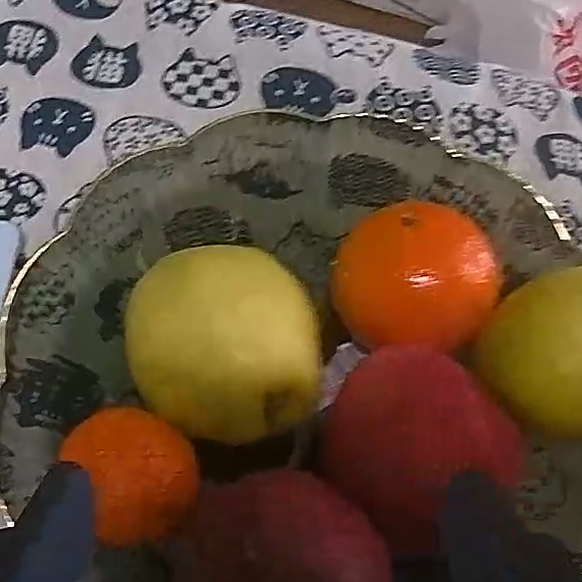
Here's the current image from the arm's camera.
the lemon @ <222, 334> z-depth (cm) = 20.3
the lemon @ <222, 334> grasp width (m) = 0.068
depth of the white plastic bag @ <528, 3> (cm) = 61.5
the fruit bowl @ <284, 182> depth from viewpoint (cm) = 29.9
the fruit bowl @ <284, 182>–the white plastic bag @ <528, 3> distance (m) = 0.519
